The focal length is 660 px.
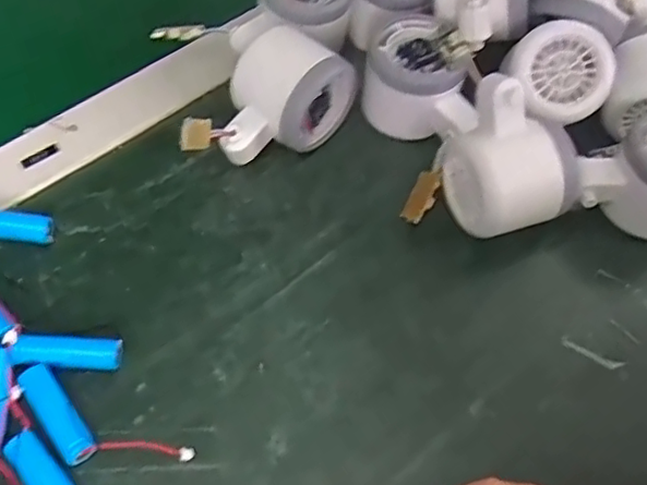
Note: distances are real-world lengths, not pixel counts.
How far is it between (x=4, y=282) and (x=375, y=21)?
271 millimetres

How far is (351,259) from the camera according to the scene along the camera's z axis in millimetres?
371

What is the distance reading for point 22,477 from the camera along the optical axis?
0.951 feet

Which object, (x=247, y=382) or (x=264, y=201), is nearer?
(x=247, y=382)

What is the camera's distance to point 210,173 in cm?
39.7

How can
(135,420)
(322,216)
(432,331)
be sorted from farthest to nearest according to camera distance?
(322,216) → (432,331) → (135,420)

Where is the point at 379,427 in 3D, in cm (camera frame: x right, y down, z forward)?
(2.7, 9.0, 31.9)

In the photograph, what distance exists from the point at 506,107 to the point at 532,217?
0.196 feet

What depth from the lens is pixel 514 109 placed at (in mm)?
345

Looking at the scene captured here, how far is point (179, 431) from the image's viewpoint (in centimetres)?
31.5

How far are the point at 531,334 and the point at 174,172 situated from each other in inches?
8.83

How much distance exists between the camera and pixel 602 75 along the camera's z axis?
14.84 inches

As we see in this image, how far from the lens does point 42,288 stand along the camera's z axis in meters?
0.349

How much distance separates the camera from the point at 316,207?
38.8 cm

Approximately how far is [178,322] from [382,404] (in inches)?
4.48

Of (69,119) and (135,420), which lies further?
(69,119)

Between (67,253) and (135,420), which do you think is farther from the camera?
(67,253)

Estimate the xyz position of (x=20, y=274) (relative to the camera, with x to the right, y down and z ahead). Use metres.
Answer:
(-0.162, 0.017, 0.352)

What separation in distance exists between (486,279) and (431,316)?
3.8 centimetres

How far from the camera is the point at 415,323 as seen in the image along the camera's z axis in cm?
35.4

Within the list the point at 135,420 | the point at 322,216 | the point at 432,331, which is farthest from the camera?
the point at 322,216

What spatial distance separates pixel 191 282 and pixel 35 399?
9.6 cm

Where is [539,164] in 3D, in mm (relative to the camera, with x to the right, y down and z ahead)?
(112, -41, 345)
